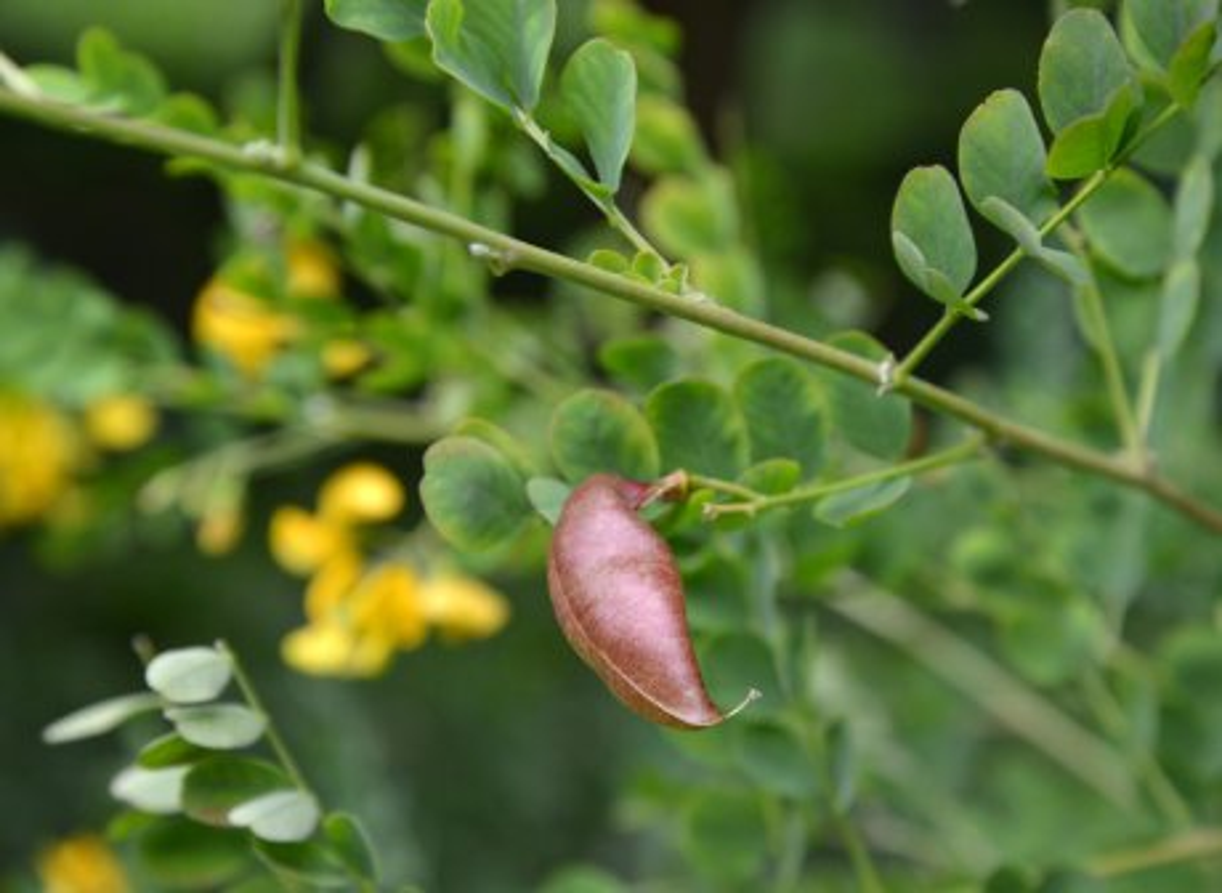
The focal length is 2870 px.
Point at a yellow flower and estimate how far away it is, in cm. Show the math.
Position in the image: (336, 649)
Endpoints: (282, 647), (391, 655)
Size in pixels = √((391 − 282)² + (655 − 647)²) = 109 px
Real size ≈ 2.1 cm
Depth = focal length × real size ÷ size in pixels = 2870 × 2.1 ÷ 109 = 55.3 cm
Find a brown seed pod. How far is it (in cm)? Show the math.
Position in the image: (628, 601)
Endpoints: (585, 482), (676, 726)
Size in pixels = √((676 − 585)² + (726 − 482)²) = 260 px
Real size ≈ 3.4 cm
Depth = focal length × real size ÷ size in pixels = 2870 × 3.4 ÷ 260 = 37.5 cm
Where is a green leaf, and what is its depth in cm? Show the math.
Position in the image: (601, 104)
Endpoints: (596, 38), (614, 190)
Size in pixels = √((614 − 596)² + (190 − 38)²) = 153 px
Real size ≈ 2.1 cm
Depth = focal length × real size ÷ size in pixels = 2870 × 2.1 ÷ 153 = 39.4 cm
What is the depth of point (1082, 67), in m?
0.39
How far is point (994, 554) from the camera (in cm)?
53.9
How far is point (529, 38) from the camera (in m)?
0.40
